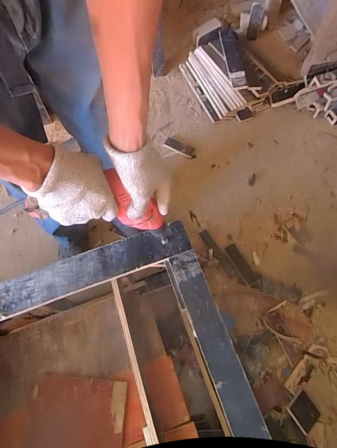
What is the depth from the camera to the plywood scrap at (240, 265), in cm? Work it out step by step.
Edge pixels: (226, 246), (256, 283)
Physical span across the line of sight ≈ 17.6 cm
Apparent span = √((256 − 226)² + (283 − 246)²) = 48 px
Focal length ≈ 280 px
Depth = focal length × physical span / apparent span = 280 × 17.6 / 48 = 102.7 cm
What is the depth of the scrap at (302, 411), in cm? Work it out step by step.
Edge pixels: (293, 397), (314, 426)
Physical span across the line of sight ≈ 10.4 cm
Apparent span = √((314 − 293)² + (426 − 397)²) = 36 px
Depth = focal length × physical span / apparent span = 280 × 10.4 / 36 = 80.9 cm
